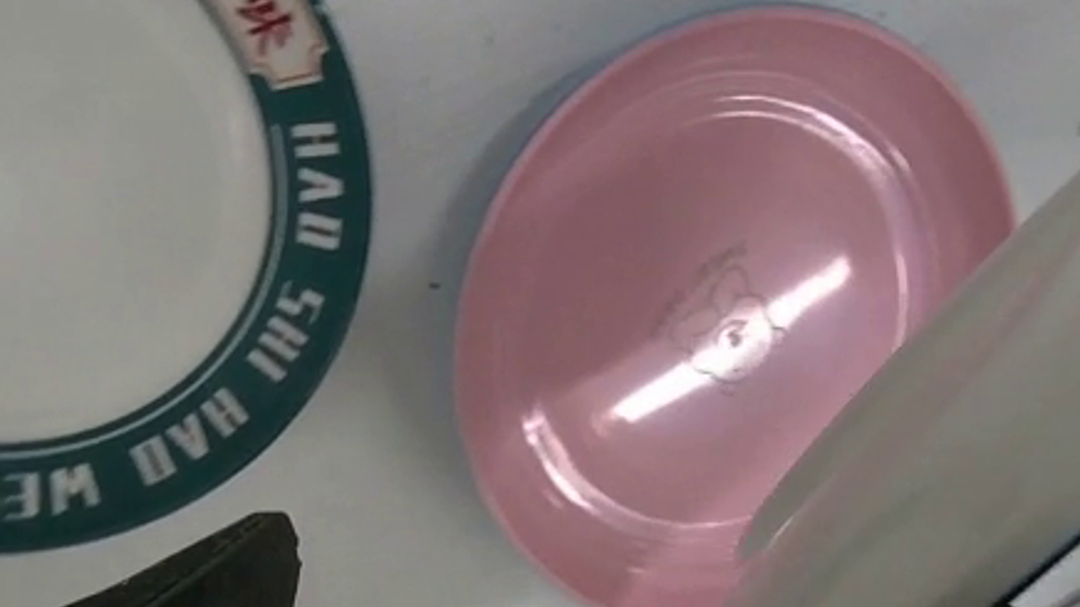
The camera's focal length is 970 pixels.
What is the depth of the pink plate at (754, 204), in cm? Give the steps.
Real size ≈ 18.6 cm
Edges: (505, 528), (888, 34)
Apparent size = √((888 − 505)² + (528 − 34)²) = 625 px
Distance from the camera = focal length × real size / apparent size = 970 × 18.6 / 625 = 28.9 cm
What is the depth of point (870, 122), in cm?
30.8
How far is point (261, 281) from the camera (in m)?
0.28
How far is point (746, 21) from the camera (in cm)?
27.2
